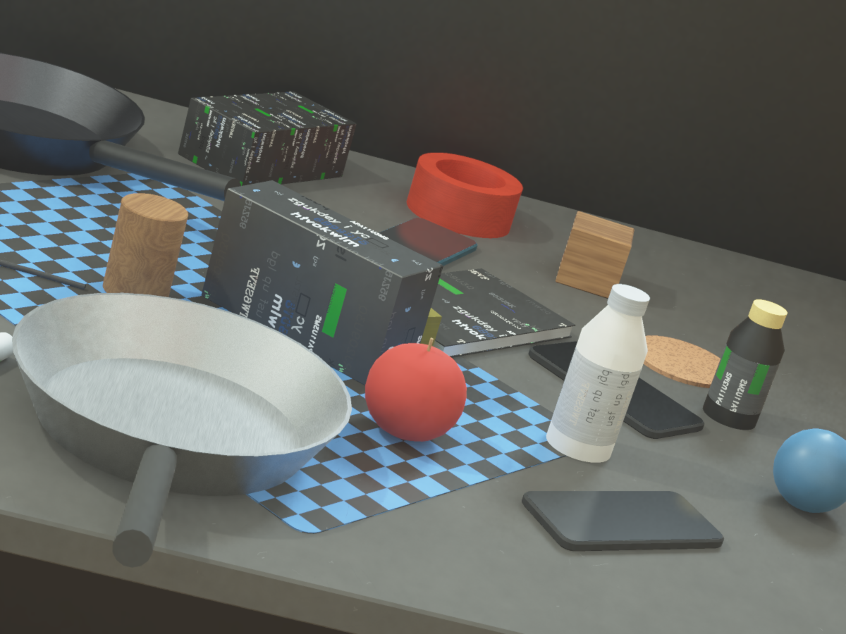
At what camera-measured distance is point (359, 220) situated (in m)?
1.765

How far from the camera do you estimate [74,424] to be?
1.147 m

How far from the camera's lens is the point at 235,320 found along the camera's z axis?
4.414ft

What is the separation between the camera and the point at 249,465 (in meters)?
1.156

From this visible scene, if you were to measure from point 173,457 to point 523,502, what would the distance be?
11.41 inches

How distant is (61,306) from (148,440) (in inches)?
7.84

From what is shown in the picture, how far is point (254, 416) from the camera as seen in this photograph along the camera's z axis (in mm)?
1292

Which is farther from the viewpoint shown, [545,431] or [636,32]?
[636,32]

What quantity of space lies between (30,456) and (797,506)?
1.990 ft

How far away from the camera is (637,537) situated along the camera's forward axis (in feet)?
4.183

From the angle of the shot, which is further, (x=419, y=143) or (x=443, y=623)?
(x=419, y=143)

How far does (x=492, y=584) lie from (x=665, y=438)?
34.6 cm

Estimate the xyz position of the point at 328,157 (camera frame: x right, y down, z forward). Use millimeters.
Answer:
(-98, -166, 1840)

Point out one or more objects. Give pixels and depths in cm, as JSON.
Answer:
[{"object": "ball", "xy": [812, 470], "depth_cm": 137.9}, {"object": "block", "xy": [595, 255], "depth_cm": 173.7}]

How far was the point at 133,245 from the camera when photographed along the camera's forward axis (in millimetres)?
1405

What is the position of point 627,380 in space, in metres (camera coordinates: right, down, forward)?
(0.157, 0.049, 1.365)

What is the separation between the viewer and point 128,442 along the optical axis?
1.132 m

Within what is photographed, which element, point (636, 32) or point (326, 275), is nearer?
point (326, 275)
